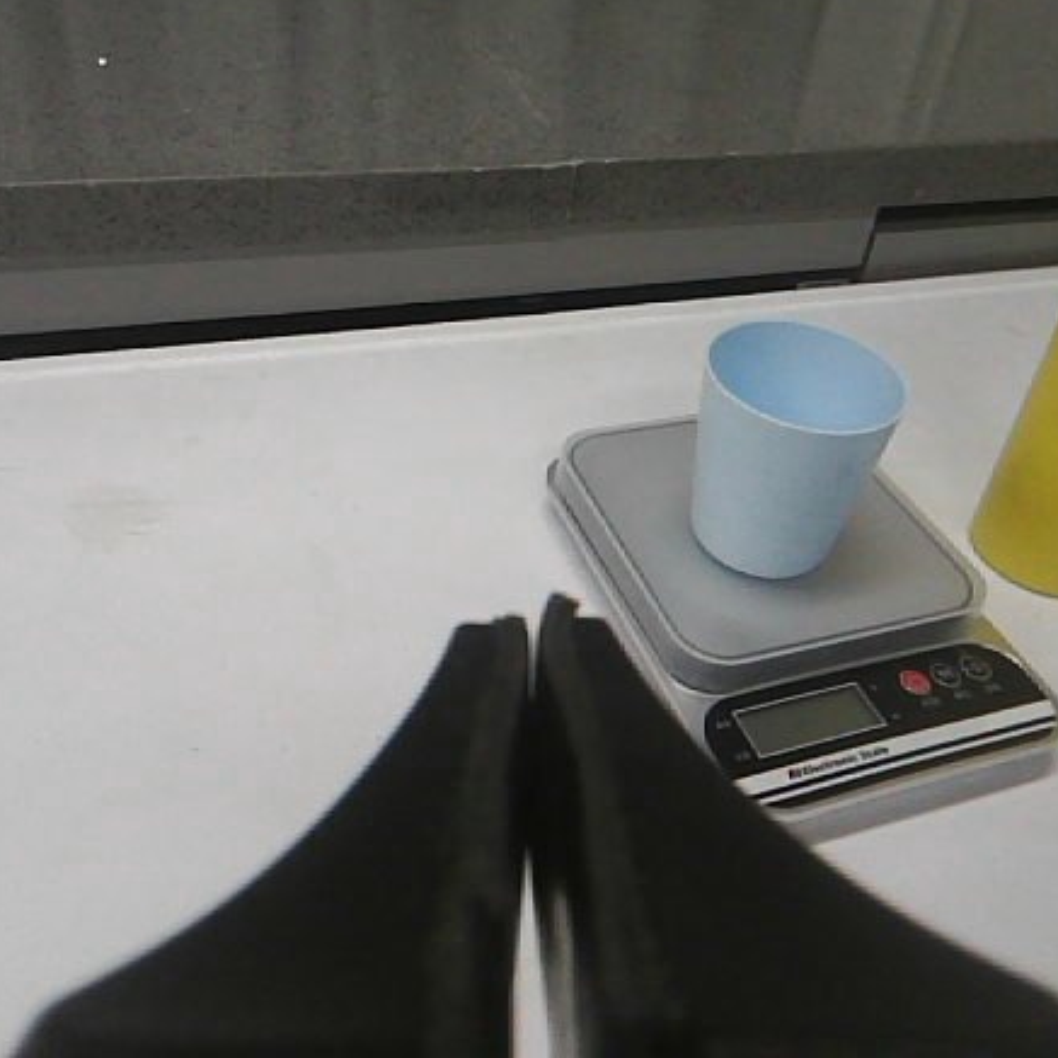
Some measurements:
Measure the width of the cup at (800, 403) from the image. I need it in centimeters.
6.6 cm
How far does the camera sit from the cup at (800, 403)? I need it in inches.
18.8 in
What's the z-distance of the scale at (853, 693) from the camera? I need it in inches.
17.7 in
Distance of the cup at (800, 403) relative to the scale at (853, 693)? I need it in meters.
0.114 m
